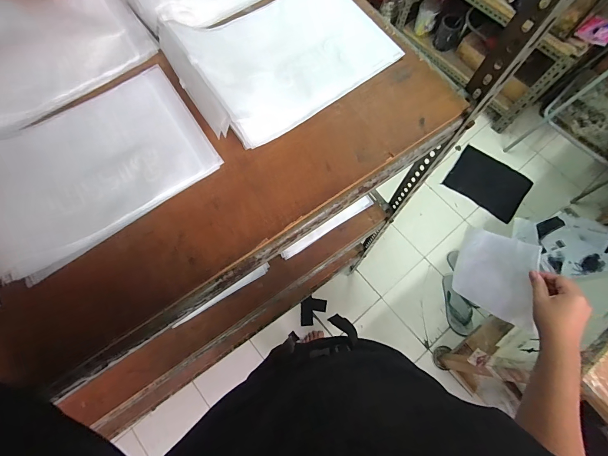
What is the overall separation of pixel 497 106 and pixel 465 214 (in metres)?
0.602

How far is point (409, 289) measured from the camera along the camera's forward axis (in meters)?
1.574

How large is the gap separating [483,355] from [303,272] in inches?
31.19

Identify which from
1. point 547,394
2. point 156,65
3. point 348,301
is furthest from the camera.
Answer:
point 348,301

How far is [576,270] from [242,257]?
1687 millimetres

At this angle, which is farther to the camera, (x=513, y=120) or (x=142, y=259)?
(x=513, y=120)

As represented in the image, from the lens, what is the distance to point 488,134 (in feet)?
5.920

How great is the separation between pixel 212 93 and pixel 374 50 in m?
0.226

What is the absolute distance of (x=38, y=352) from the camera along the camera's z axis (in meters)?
0.324

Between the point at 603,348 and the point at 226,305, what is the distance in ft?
2.834

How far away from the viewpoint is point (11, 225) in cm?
35.0

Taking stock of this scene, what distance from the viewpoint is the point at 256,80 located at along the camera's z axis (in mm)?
405

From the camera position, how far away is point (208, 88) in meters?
0.372

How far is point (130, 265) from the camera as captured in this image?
1.149ft

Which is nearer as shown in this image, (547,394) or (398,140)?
(398,140)

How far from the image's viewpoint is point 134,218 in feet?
1.218

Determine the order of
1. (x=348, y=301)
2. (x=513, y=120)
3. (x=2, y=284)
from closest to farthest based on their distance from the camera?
(x=2, y=284) < (x=348, y=301) < (x=513, y=120)

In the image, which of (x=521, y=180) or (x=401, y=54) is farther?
(x=521, y=180)

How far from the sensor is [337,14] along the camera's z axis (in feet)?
1.479

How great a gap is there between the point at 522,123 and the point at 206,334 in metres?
1.885

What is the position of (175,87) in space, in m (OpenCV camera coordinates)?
(-0.167, -0.183, 0.417)

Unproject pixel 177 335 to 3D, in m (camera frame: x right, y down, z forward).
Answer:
(-0.277, 0.235, 0.705)

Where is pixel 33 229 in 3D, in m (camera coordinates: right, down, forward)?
(-0.296, 0.001, 0.352)
